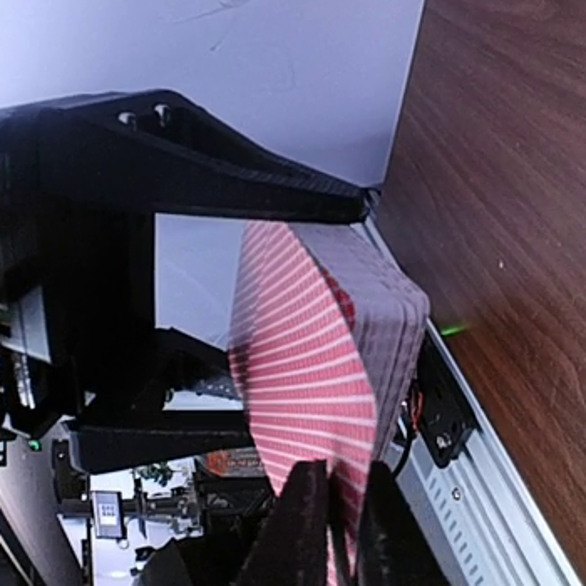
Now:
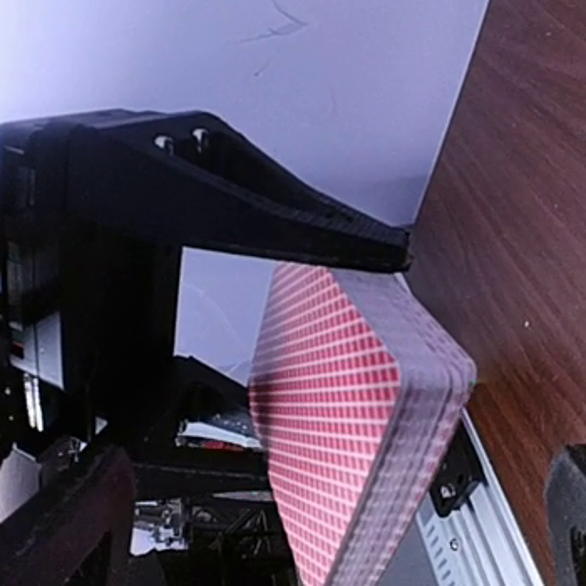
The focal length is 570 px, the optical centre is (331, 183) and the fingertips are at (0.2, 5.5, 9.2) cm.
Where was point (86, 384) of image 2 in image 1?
[72, 357]
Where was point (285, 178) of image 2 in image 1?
[244, 144]
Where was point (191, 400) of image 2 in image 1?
[175, 368]
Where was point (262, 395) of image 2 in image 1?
[240, 356]
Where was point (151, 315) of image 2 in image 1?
[129, 286]
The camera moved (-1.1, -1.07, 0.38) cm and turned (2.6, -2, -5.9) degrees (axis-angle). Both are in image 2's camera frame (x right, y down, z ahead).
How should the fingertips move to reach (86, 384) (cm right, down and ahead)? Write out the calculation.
Match in image 1: (72, 357)
Lens distortion: too large to triangulate
Estimated depth ≈ 14.0 cm
Right of the camera ≈ -6.7 cm
Down from the camera ≈ 5.5 cm
From the fingertips = (right, down, depth) - fingertips = (-6.7, 5.5, 14.0) - (0.2, 5.5, 9.2) = (-6.9, 0.0, 4.8) cm
If I closed now, would that point be between the fingertips? no
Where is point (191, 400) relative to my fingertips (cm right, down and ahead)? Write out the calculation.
Match in image 1: (175, 368)
Lens distortion: too large to triangulate
Estimated depth ≈ 18.1 cm
Right of the camera ≈ -4.8 cm
Down from the camera ≈ 7.4 cm
From the fingertips = (right, down, depth) - fingertips = (-4.8, 7.4, 18.1) - (0.2, 5.5, 9.2) = (-5.0, 1.9, 8.9) cm
If I closed now, would that point be between the fingertips? no
